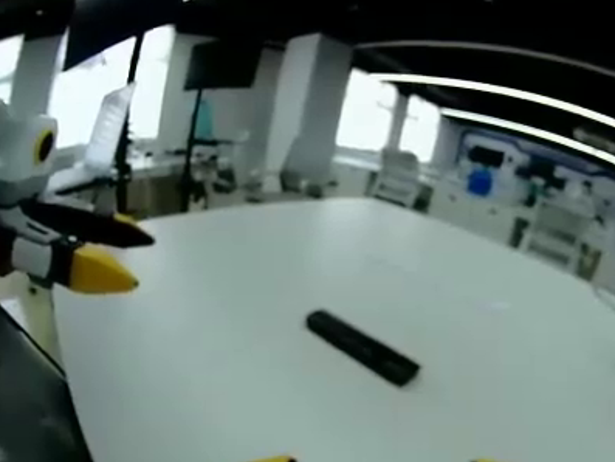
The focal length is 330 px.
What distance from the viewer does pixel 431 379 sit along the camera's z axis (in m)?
0.306

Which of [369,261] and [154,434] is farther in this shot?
[369,261]

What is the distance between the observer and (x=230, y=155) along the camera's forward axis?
2428 millimetres

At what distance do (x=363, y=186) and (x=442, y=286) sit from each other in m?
2.815

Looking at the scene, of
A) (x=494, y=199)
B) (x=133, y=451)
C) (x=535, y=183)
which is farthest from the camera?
(x=535, y=183)

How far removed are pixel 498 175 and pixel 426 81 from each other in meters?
2.032

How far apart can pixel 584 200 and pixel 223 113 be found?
4442 mm

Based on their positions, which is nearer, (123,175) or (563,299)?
(563,299)

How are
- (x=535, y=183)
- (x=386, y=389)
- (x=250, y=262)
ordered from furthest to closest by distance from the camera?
(x=535, y=183) → (x=250, y=262) → (x=386, y=389)

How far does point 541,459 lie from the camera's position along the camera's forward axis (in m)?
0.187

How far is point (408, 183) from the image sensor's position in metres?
2.968

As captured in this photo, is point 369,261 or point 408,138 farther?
point 408,138

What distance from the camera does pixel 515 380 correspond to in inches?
12.01

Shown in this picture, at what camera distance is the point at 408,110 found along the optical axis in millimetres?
4872

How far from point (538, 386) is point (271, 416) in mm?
318

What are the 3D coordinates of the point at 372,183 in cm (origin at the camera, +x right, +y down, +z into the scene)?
(63.3, -48.3, 323.6)

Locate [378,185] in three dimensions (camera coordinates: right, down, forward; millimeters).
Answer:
(686, -464, 3191)

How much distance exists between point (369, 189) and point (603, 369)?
9.857 feet

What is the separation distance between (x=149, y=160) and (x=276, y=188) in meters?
1.064

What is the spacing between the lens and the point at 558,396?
273 millimetres

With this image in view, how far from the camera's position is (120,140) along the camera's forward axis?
0.879 metres

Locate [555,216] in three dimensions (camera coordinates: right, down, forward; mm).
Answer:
(1911, -217, 2060)

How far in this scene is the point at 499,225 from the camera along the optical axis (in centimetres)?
234.9
